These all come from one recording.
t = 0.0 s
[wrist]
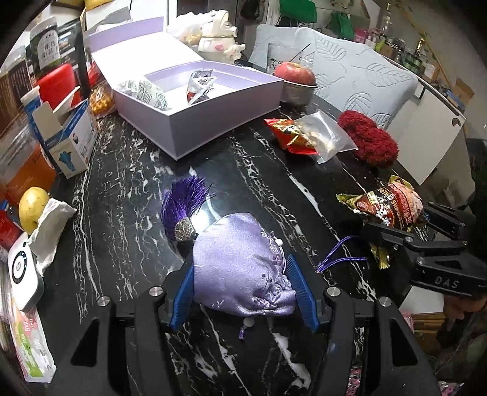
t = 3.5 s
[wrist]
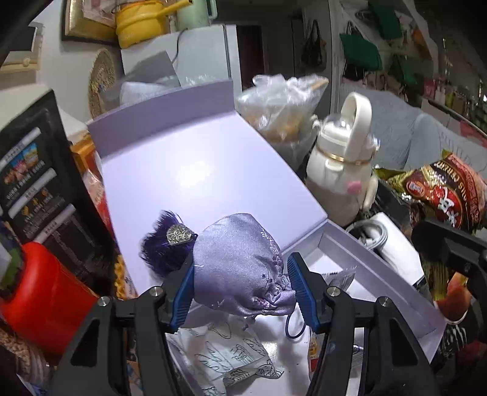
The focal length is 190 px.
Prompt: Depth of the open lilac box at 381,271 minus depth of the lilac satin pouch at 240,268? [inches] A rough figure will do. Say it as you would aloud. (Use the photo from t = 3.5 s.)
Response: Three inches.

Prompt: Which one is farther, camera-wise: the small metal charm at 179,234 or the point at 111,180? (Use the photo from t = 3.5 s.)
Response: The point at 111,180.

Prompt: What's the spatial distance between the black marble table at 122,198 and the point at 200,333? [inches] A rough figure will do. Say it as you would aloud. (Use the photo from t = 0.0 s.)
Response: Six inches.

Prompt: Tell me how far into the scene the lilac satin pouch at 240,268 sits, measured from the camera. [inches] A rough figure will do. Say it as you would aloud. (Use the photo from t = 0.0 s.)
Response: Four inches.

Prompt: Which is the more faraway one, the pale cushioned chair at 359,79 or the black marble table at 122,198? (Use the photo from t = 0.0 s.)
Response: The pale cushioned chair.

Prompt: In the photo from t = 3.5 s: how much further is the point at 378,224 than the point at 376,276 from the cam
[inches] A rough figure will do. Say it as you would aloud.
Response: Two inches.

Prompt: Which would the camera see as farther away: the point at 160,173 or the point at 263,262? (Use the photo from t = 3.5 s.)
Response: The point at 160,173.

